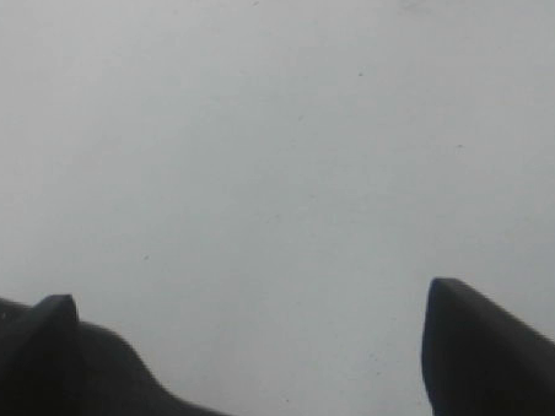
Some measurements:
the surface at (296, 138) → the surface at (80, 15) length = 0.198m
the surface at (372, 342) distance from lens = 0.351m
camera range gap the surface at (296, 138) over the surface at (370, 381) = 0.067m
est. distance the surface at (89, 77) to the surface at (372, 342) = 0.264m
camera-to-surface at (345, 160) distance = 0.403m
